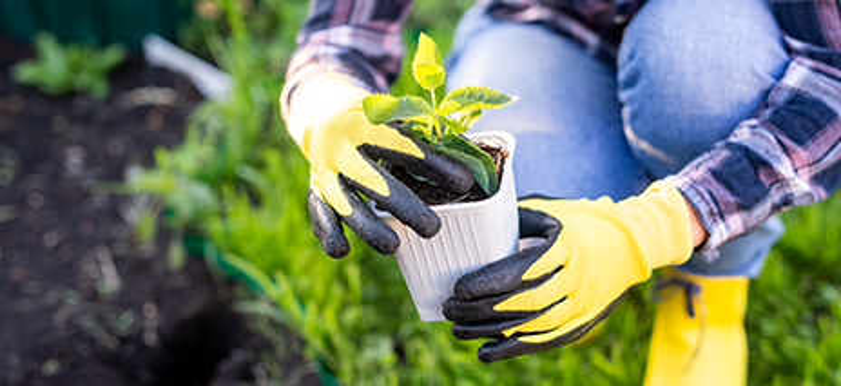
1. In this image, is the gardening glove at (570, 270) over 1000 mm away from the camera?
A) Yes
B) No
B) No
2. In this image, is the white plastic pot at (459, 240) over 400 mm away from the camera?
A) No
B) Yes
B) Yes
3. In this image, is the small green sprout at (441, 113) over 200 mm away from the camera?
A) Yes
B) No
A) Yes
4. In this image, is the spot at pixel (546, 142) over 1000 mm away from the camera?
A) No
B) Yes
A) No
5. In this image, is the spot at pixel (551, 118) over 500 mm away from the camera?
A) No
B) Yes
B) Yes
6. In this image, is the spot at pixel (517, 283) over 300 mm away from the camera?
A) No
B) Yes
B) Yes
